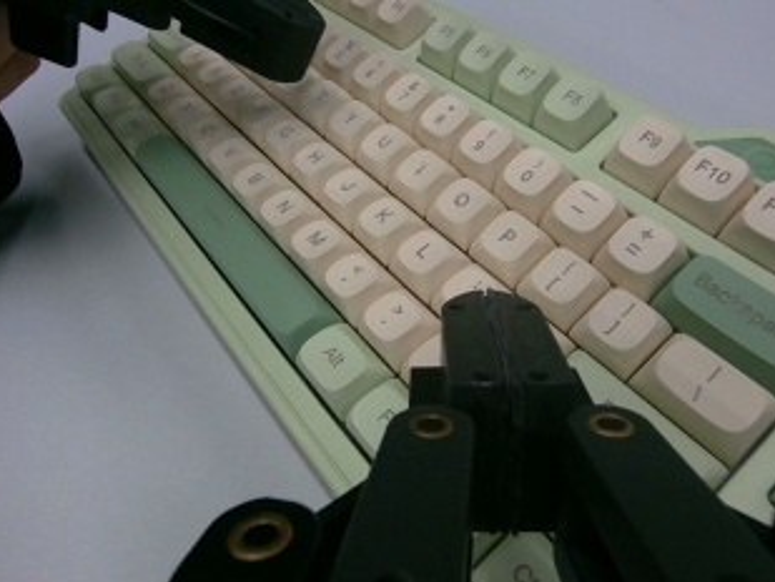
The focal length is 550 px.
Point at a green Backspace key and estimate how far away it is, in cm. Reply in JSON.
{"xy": [746, 329], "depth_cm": 12.0}
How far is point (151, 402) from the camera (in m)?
0.177
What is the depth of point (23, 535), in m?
0.160
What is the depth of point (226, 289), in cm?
16.6
